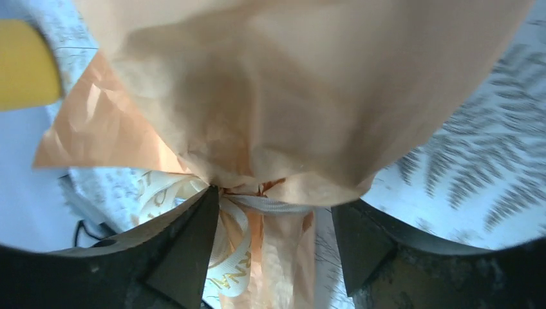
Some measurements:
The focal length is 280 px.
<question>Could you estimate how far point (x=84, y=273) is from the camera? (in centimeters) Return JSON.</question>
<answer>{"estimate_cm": 4.7}</answer>
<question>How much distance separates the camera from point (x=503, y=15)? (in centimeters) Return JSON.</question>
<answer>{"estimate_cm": 10.6}</answer>
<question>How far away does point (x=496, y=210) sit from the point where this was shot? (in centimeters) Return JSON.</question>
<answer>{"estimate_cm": 13.5}</answer>
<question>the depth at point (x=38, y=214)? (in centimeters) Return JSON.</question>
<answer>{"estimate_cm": 65.8}</answer>
